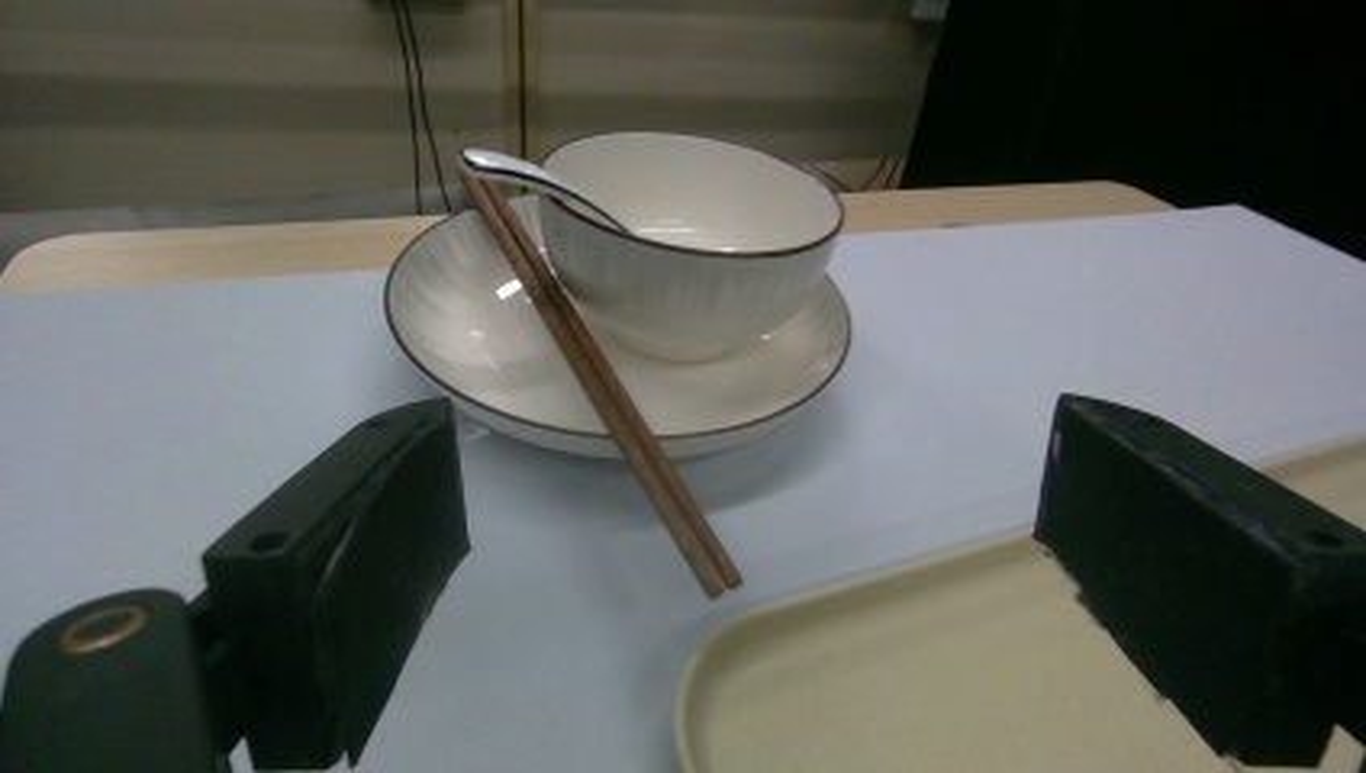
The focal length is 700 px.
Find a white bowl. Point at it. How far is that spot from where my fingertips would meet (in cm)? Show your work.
Where the fingertips would meet: at (742, 433), depth ≈ 11.4 cm
White bowl: at (694, 281), depth ≈ 22.7 cm
Forward = object depth − fingertip depth = 22.7 − 11.4 = 11.3 cm
Right of the fingertips ≈ -0.6 cm
Down from the fingertips ≈ -4.2 cm
Distance = √(forward² + right² + down²) = √(11.3² + (-0.6)² + (-4.2)²) = 12.1 cm
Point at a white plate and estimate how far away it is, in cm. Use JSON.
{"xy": [468, 330], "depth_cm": 28.3}
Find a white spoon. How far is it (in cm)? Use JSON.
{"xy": [491, 165], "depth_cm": 21.8}
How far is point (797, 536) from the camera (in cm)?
23.0
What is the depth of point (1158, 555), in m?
0.07
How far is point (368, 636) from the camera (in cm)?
7.0
